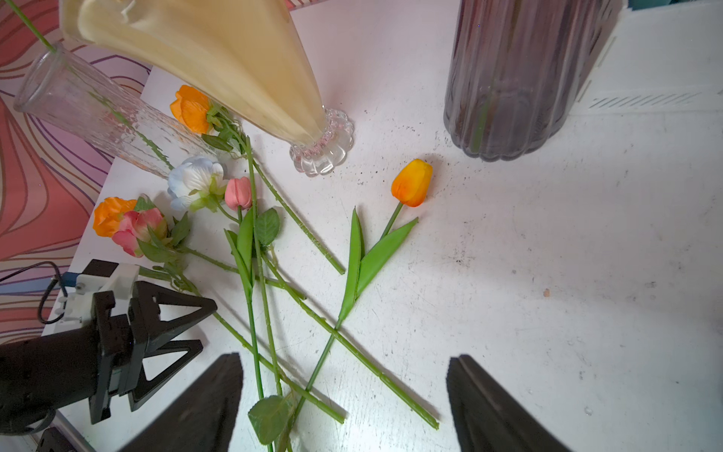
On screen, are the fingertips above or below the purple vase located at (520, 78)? Below
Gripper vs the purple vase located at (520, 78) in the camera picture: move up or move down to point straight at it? Up
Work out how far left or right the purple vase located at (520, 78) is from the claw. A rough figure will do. 116 mm to the right
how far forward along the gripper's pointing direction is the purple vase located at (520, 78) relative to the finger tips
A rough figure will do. About 135 mm
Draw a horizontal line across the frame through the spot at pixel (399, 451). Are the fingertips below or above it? Above
